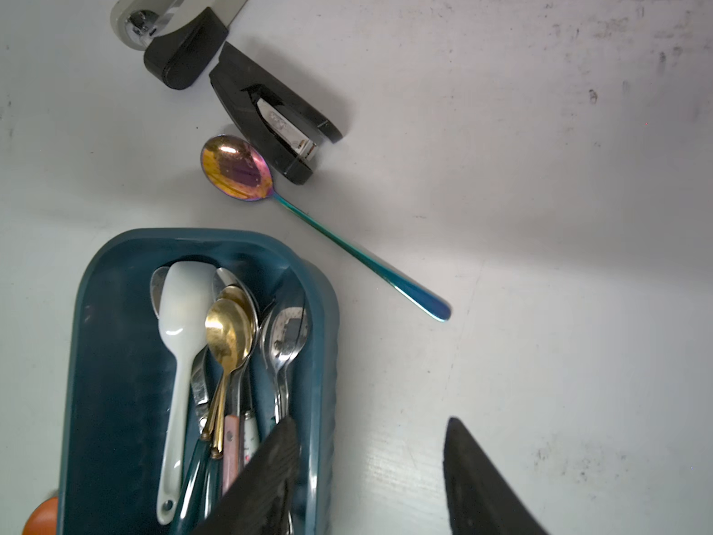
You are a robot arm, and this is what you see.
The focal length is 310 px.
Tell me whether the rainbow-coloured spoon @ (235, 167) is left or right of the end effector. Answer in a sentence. Relative to the end effector, the rainbow-coloured spoon @ (235, 167) falls on the left.
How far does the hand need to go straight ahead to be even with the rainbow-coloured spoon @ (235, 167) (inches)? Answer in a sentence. The fingertips would come level with the rainbow-coloured spoon @ (235, 167) after a forward move of 6.3 in.
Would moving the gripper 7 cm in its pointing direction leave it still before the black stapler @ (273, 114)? yes
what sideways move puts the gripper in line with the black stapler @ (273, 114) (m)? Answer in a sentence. For the fingers to line up with the black stapler @ (273, 114), the hand should shift 0.060 m to the left.
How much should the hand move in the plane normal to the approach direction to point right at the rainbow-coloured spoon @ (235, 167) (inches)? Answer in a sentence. The in-plane displacement from the gripper axis to the rainbow-coloured spoon @ (235, 167) amounts to 3.5 in to the left and 1.8 in up.
